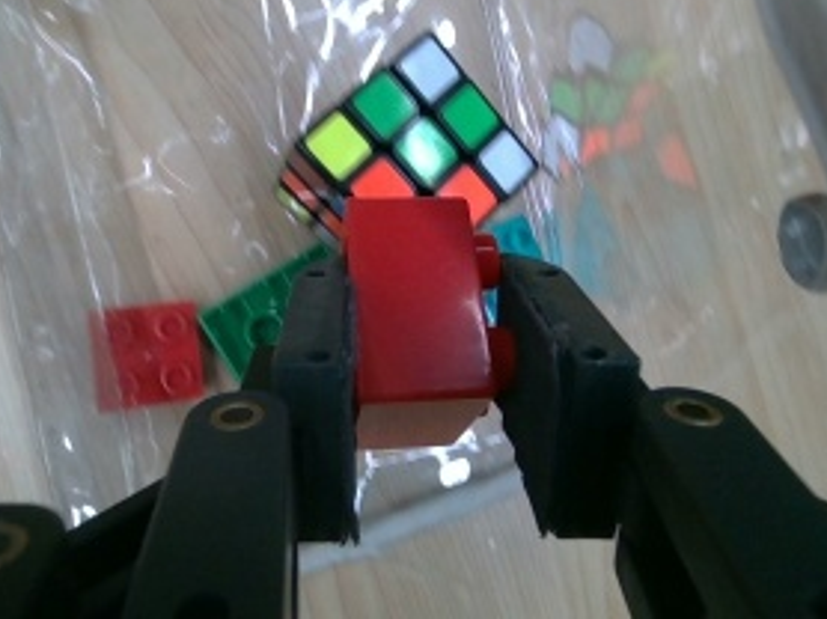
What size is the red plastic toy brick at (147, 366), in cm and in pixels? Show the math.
Physical span ≈ 3.0 cm
Edges: (142, 309), (151, 404)
Span in the image = sqrt((151 - 142)^2 + (404 - 309)^2) = 95 px
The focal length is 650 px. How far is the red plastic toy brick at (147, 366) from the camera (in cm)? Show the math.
Distance = focal length * physical span / span in the image = 650 * 3.0 / 95 = 20.5 cm
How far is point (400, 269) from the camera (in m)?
0.094
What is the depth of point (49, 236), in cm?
21.4
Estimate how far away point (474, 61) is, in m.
0.265
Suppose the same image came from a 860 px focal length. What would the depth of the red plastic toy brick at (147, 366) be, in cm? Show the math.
Distance = focal length * physical span / span in the image = 860 * 3.0 / 95 = 27.2 cm
